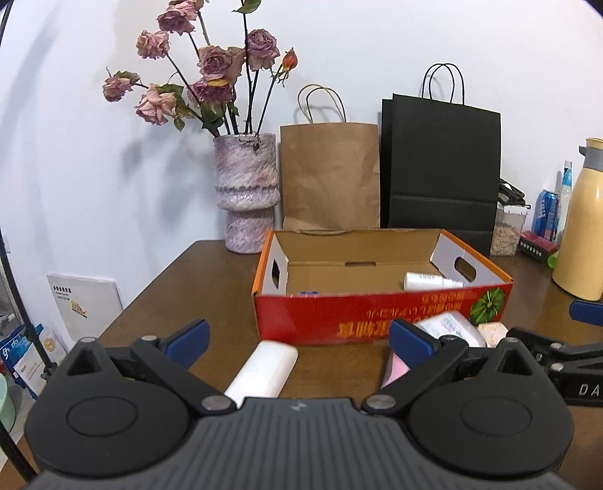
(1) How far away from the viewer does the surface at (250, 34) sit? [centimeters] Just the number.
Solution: 35.4
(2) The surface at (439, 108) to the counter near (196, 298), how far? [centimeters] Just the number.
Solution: 56.2
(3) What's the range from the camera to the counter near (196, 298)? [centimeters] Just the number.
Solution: 41.1
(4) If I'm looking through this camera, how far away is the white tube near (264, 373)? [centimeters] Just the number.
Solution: 24.7
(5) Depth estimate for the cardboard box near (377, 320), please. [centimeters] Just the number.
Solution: 29.9
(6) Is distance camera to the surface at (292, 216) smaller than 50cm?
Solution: Nope
